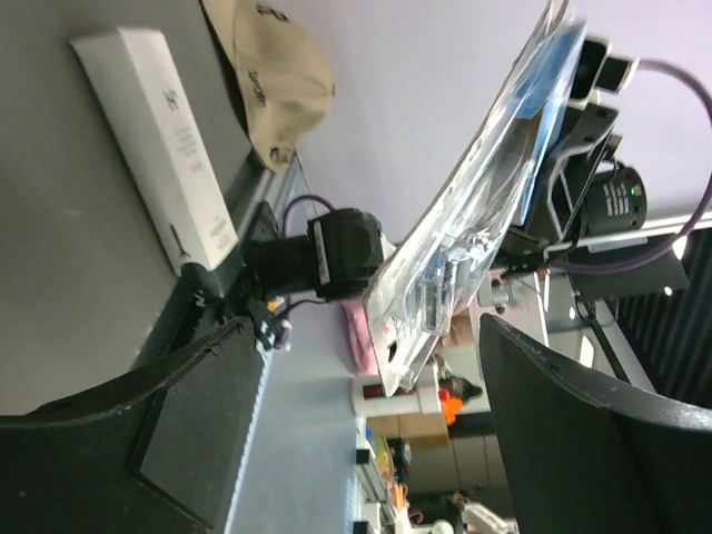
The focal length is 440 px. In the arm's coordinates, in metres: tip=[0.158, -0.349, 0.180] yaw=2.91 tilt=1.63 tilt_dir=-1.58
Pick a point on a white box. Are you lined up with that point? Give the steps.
White box: pixel (129, 67)
Spot straight below the gripper: (364, 323)
Error right in the image ≈ -0.082 m
Error up in the image ≈ 0.177 m
Image right, in the arm's axes = (cos(yaw), sin(yaw)) = (cos(2.91), sin(2.91)) = (-0.973, 0.230)
Image up, in the arm's axes = (-sin(yaw), cos(yaw)) = (-0.230, -0.973)
Move = error right × image right + error up × image up = -0.082 × (-0.973, 0.230) + 0.177 × (-0.230, -0.973) = (0.039, -0.191) m
Goal = tip + move = (0.158, -0.349) + (0.039, -0.191) = (0.197, -0.540) m
Length of the move = √(0.039² + (-0.191)²) = 0.195 m
Lined up (within 0.02 m)? 0.195 ≥ 0.02, so no
